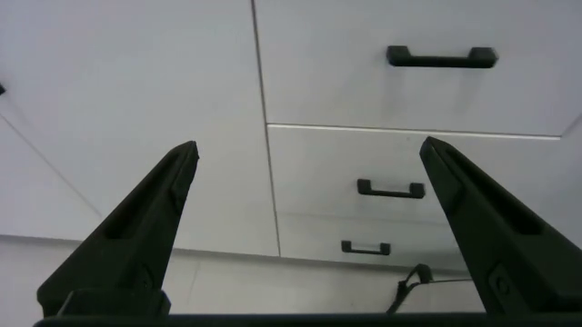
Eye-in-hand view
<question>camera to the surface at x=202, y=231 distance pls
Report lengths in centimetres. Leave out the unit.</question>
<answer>60.6</answer>
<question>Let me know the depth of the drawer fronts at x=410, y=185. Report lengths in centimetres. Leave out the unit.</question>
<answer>44.7</answer>
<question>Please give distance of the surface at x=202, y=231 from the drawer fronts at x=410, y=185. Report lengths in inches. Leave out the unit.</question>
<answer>16.1</answer>
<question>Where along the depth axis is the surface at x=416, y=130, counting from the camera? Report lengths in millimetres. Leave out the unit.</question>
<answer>370</answer>
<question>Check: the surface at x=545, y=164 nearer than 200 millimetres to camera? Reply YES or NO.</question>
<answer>NO.</answer>
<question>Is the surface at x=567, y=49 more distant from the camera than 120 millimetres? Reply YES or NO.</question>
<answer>YES.</answer>
